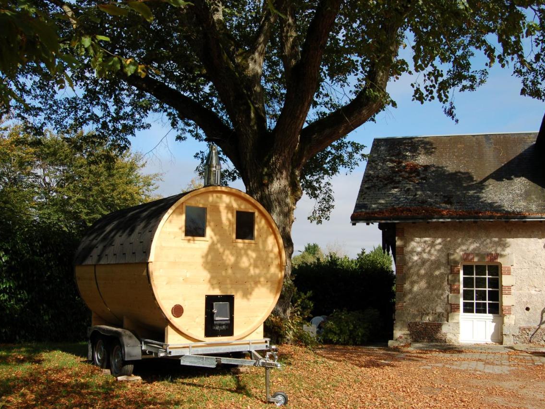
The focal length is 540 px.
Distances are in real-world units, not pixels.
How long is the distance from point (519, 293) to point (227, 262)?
9.72 meters

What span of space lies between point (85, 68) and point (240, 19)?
4.93 meters

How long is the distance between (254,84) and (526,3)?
5829mm

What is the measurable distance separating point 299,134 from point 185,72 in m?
4.92

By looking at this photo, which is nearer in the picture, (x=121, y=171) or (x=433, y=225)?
(x=433, y=225)

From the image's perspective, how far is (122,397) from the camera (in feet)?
24.0

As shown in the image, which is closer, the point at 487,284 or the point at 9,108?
the point at 9,108

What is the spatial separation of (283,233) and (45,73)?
6386mm

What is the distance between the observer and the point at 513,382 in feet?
32.1

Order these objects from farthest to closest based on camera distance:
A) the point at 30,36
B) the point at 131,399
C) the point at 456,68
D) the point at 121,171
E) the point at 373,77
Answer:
the point at 121,171, the point at 456,68, the point at 373,77, the point at 131,399, the point at 30,36

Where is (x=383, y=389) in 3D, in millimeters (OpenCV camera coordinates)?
(1819, 3010, 8773)

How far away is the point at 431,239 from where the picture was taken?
50.5ft

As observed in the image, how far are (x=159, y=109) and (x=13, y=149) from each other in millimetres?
12022

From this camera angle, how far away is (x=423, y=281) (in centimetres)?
1526

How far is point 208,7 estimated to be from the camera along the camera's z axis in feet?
36.9

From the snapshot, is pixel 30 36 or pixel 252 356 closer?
pixel 30 36

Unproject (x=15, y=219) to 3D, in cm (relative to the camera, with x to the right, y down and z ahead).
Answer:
(-702, 41, 1467)

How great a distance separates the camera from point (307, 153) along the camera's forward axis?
12281 mm

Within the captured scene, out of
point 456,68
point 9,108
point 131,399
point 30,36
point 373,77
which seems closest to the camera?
point 30,36

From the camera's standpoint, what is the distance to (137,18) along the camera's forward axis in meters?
11.7

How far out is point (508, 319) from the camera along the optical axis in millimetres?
14646

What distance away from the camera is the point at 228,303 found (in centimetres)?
863

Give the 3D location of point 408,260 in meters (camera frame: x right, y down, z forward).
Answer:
(3.90, 1.61, 15.40)
